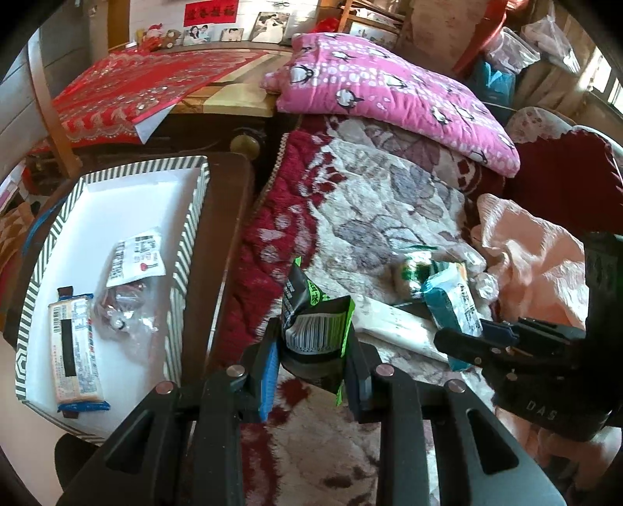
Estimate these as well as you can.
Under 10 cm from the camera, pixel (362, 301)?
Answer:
No
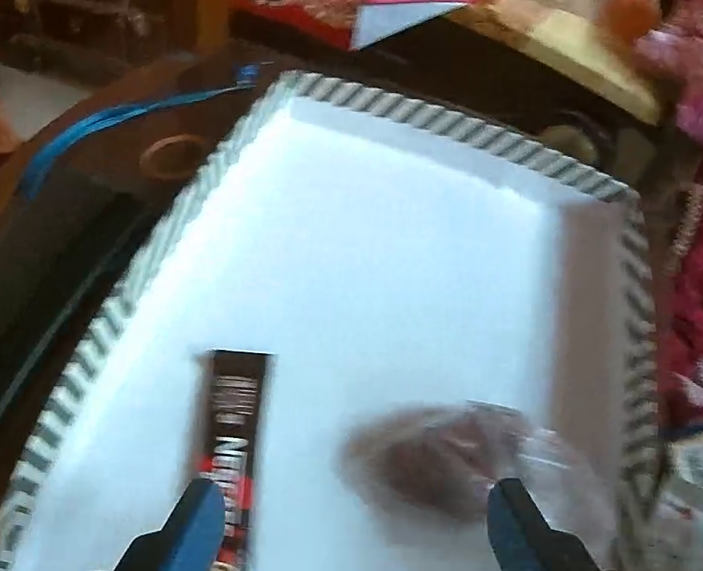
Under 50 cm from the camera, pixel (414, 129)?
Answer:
Yes
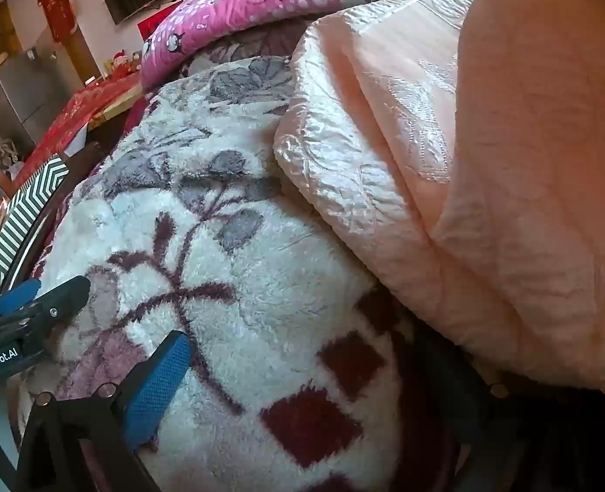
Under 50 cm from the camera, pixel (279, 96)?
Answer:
Yes
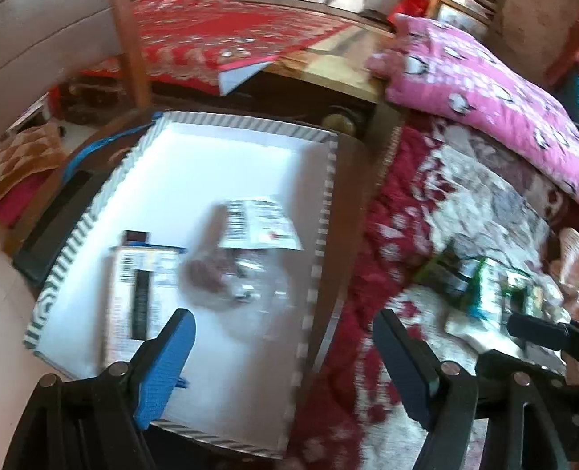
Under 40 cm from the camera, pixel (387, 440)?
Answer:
Yes
